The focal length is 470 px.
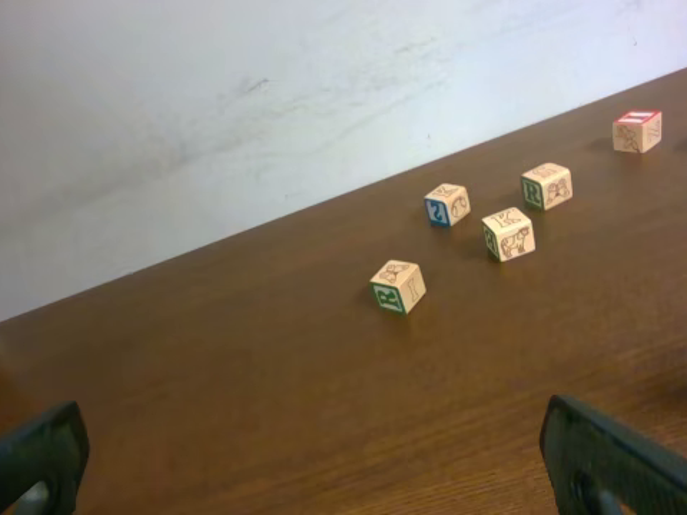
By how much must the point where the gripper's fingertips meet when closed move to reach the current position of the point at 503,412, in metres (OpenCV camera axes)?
(0.101, 0.058, 0.186)

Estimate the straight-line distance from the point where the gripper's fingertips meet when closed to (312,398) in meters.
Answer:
0.25

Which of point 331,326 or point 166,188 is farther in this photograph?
point 166,188

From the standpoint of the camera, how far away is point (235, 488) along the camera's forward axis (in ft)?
0.96

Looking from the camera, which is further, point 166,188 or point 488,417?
point 166,188

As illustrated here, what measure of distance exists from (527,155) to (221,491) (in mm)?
470

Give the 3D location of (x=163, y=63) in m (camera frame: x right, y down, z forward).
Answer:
(-0.205, -0.221, 0.516)

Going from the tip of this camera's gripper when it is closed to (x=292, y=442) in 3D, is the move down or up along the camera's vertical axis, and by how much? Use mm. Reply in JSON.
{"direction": "down", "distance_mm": 91}

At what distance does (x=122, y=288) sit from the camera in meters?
0.61

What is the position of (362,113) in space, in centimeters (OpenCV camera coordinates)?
(2.3, -17.7, 57.5)

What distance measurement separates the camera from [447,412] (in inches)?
11.52

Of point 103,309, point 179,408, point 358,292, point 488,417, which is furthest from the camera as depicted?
point 103,309

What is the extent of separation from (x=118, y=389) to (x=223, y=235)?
0.869 ft

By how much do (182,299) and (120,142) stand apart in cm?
21.0

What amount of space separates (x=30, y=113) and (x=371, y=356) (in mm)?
491

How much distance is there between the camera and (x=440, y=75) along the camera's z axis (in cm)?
56.4

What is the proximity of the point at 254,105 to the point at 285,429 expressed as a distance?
1.268 feet

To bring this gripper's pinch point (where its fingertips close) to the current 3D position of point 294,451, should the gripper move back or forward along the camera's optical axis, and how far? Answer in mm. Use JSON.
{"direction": "forward", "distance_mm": 209}

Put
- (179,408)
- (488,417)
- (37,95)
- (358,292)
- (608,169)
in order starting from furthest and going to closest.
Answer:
1. (37,95)
2. (608,169)
3. (358,292)
4. (179,408)
5. (488,417)

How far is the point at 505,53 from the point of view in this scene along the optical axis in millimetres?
562

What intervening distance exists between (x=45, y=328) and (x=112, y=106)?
30.3 centimetres

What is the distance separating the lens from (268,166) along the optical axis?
592mm

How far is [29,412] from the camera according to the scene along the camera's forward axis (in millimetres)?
439

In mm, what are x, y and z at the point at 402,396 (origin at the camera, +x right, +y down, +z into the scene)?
(39, 94, 314)

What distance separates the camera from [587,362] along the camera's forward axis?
292 millimetres

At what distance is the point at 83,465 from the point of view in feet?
0.30
